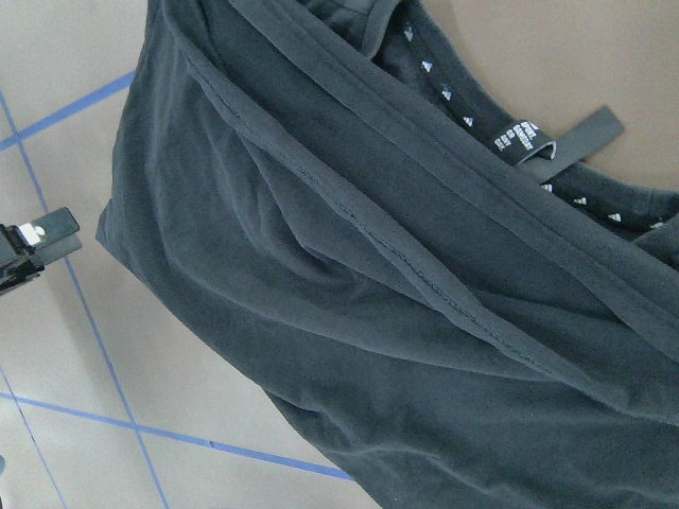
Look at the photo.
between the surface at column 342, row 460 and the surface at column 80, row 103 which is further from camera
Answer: The surface at column 80, row 103
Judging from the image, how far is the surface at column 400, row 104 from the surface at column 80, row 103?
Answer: 35.6 cm
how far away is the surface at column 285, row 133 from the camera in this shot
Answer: 31.2 cm
